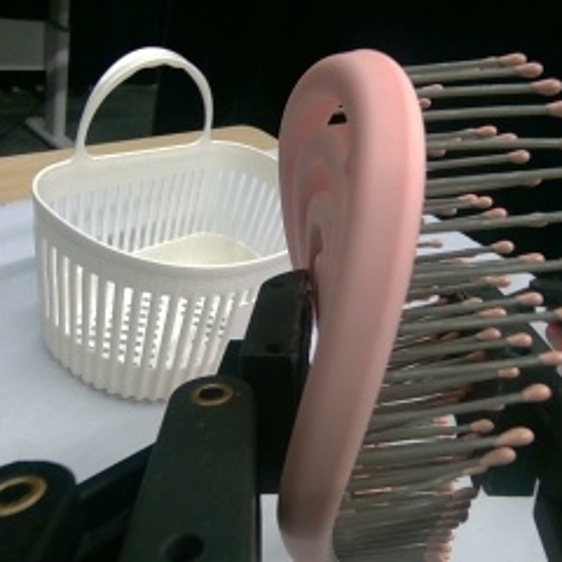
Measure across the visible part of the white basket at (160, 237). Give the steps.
Physical size ~ 16.3 cm
Opposite edges: (66, 365), (215, 141)
Size in the image = sqrt((215 - 66)**2 + (365 - 141)**2) = 269 px
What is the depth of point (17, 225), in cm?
35.9
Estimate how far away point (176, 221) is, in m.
0.348
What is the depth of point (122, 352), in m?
0.253
